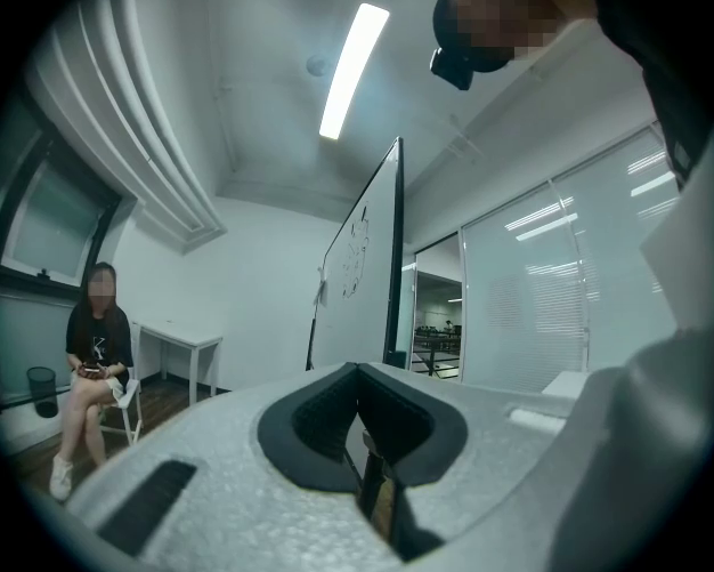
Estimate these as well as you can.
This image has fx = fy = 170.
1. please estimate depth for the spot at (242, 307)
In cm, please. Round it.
182 cm from the camera.
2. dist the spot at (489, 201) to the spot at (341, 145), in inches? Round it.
I'd say 79 in.
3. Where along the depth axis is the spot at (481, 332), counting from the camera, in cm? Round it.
Approximately 142 cm.
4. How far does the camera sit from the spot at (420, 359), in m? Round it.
It's about 2.67 m away.
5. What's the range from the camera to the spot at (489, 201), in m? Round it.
1.52 m or so.
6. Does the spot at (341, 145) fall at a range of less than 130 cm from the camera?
No
